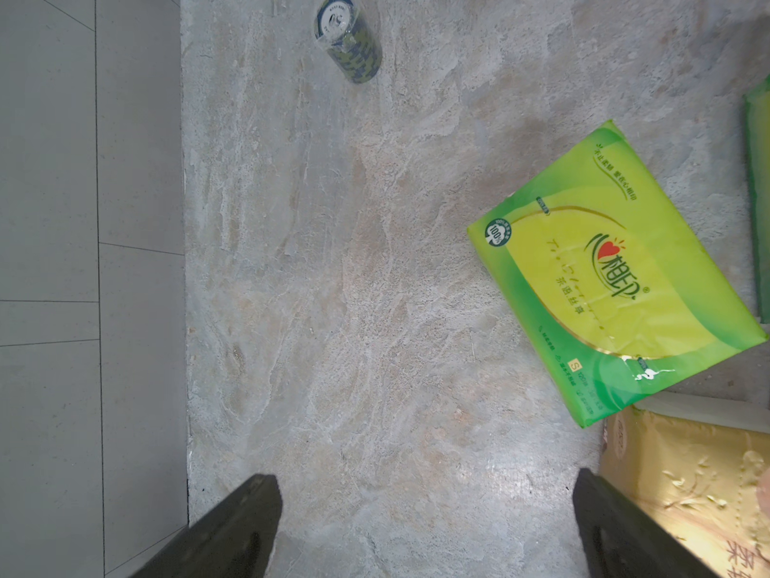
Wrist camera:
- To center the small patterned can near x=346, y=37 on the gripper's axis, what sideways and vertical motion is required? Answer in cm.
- 6.3cm to the left, 14.5cm up
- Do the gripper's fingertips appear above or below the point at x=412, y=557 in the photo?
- above
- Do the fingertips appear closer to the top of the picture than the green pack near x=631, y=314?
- nope
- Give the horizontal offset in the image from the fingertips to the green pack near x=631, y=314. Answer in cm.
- 10.4cm to the right
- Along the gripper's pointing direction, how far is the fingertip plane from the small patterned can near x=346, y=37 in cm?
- approximately 24.0cm
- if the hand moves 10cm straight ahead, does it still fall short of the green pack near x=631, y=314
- nope
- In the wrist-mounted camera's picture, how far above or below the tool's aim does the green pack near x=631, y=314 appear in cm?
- 0.8cm up
